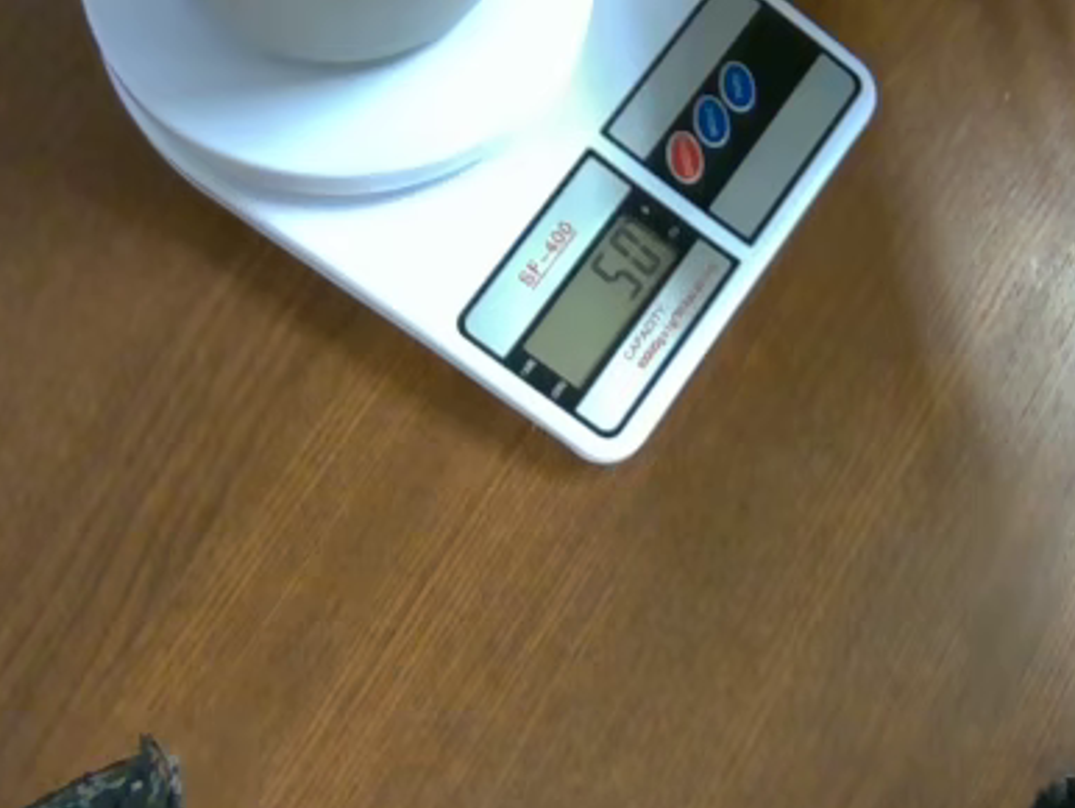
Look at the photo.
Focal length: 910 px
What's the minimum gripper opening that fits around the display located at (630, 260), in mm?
21 mm
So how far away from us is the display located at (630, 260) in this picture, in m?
0.265 m
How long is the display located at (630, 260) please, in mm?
50 mm
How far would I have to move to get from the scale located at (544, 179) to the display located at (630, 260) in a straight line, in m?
0.034 m
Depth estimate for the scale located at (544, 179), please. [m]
0.263 m
